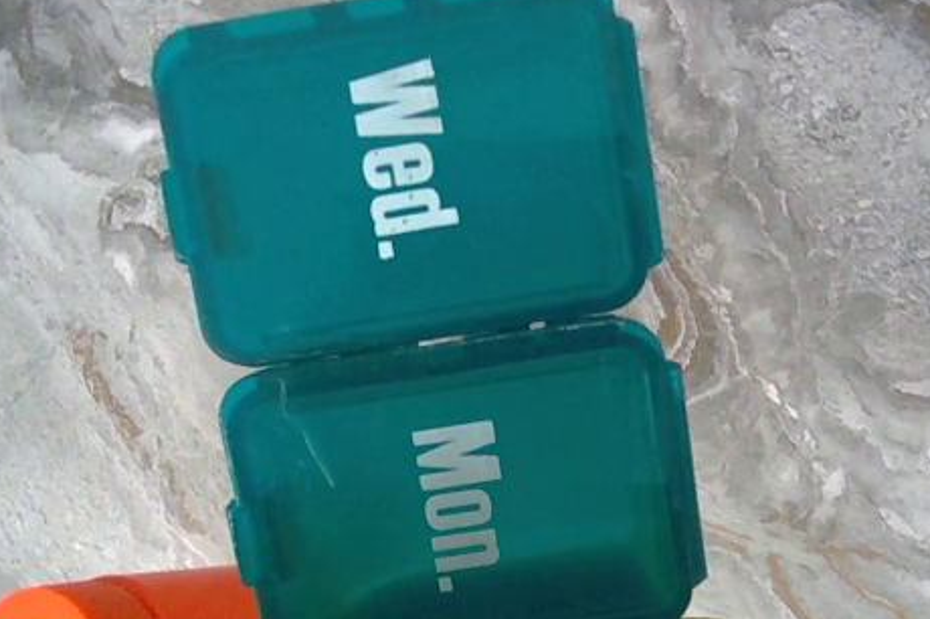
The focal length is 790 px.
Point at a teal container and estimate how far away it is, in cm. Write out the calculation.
Location: (411, 164)
Opposite edges: (166, 204), (645, 130)
Size in pixels = sqrt((645 - 166)^2 + (204 - 130)^2) = 485 px
Actual size ≈ 4.0 cm
Depth = focal length * actual size / size in pixels = 790 * 4.0 / 485 = 6.5 cm
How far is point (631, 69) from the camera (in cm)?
6.5
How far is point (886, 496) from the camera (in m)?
0.220
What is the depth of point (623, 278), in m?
0.065
